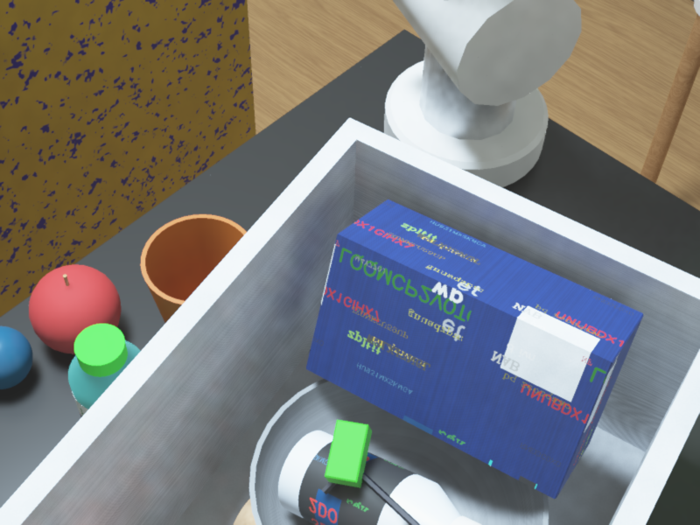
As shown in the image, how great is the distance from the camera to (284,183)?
85.4cm

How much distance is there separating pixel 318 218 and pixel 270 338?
0.08 m

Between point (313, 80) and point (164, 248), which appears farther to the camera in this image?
point (313, 80)

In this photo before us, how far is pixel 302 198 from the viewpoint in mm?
620

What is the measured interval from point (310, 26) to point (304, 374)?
56.50 inches

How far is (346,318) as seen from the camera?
2.028ft

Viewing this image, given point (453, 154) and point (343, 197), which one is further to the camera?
point (453, 154)

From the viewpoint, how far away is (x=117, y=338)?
25.29 inches

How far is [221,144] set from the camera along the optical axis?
1271 millimetres

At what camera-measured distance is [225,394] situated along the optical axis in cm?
64.8

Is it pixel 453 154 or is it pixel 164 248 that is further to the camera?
pixel 453 154

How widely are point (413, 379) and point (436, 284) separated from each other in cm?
6.4

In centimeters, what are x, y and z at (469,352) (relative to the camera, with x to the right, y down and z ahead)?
(6.6, 4.9, 58.4)

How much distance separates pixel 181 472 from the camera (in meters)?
0.64

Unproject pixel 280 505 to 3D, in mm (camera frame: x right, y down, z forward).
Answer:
(-41, 143, 623)

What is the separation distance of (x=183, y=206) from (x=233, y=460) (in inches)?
8.97

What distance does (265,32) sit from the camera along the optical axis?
2057mm
